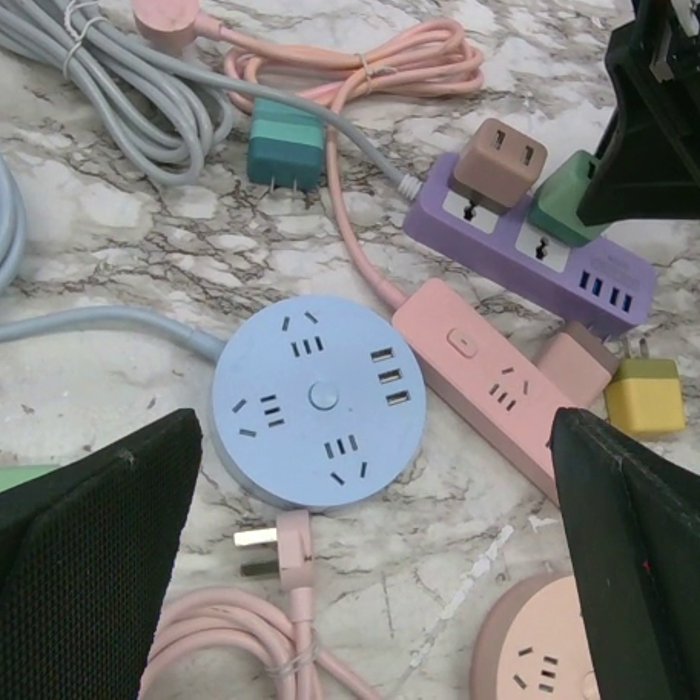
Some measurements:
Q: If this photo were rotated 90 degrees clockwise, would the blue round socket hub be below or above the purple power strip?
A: above
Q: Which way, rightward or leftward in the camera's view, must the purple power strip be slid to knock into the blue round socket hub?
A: leftward
